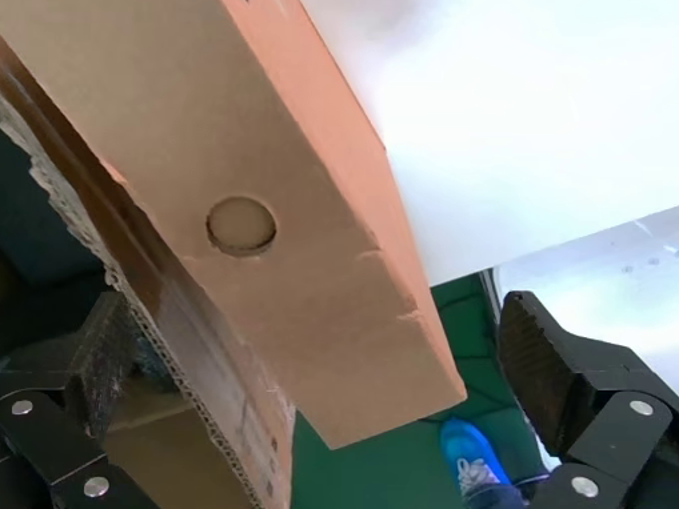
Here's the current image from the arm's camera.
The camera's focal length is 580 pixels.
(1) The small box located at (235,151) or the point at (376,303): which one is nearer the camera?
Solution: small box located at (235,151)
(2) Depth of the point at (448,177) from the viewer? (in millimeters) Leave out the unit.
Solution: 442
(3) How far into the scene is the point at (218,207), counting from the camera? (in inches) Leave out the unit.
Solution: 6.0
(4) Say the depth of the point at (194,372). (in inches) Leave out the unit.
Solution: 9.8
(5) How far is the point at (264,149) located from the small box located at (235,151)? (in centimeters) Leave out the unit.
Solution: 0.7
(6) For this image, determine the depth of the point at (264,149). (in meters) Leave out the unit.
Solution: 0.146
